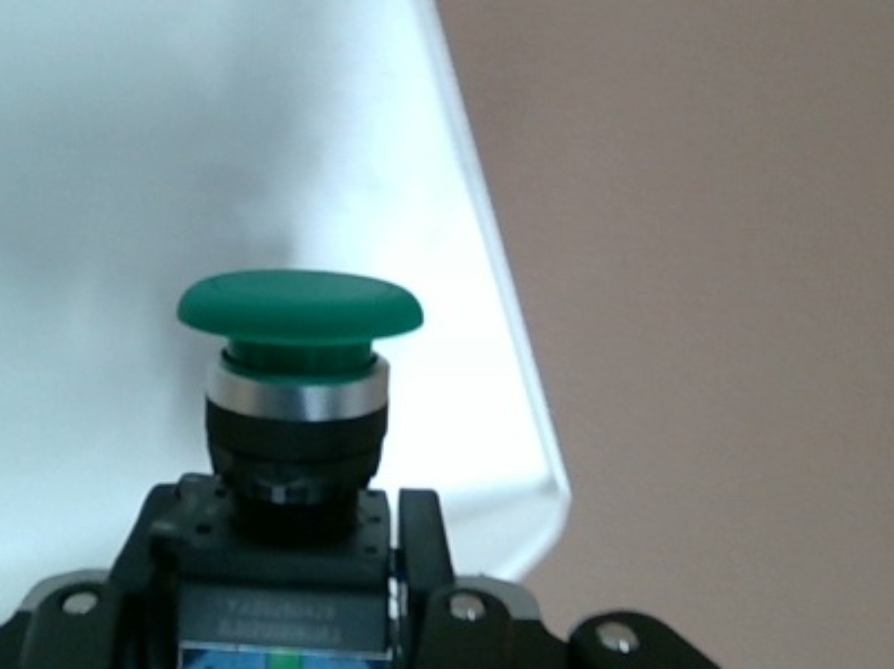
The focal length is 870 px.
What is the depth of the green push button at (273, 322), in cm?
13.4
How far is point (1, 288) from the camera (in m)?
0.23
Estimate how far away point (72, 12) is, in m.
0.23
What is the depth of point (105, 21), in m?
0.23
